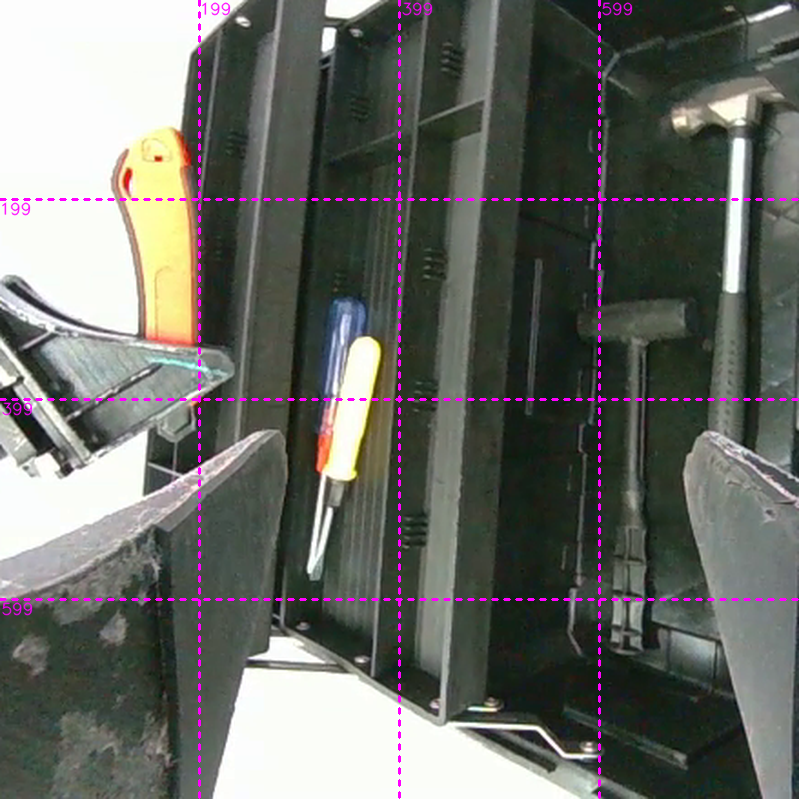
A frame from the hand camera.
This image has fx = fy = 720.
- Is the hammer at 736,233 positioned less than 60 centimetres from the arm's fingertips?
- yes
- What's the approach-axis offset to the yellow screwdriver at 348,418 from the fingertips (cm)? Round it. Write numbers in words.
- fifteen centimetres
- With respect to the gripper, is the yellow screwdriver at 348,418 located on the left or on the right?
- left
